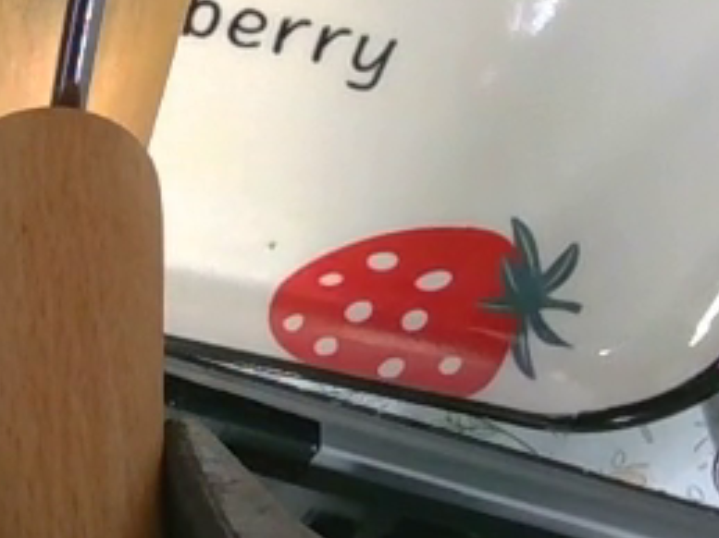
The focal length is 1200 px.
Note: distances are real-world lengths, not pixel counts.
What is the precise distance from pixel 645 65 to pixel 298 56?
8.3 centimetres

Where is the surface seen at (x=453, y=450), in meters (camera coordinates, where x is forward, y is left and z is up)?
(0.416, -0.029, -0.060)

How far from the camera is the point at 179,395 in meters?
0.39

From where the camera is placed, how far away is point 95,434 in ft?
0.41

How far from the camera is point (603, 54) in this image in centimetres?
31.3

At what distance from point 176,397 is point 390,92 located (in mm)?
134

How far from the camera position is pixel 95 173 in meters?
0.14

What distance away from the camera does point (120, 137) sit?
0.15 metres

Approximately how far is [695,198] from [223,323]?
0.441 ft

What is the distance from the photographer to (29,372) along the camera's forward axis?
125 millimetres

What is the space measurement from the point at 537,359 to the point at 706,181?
74 millimetres

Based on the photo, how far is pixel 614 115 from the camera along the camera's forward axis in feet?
1.07

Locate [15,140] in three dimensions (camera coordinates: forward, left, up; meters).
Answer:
(0.144, 0.042, 0.016)

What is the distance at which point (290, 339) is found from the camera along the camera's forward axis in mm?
374

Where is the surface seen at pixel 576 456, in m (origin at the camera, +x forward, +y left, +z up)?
(0.424, -0.068, -0.062)

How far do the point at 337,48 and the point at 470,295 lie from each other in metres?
0.10

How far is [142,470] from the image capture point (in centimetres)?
12.6
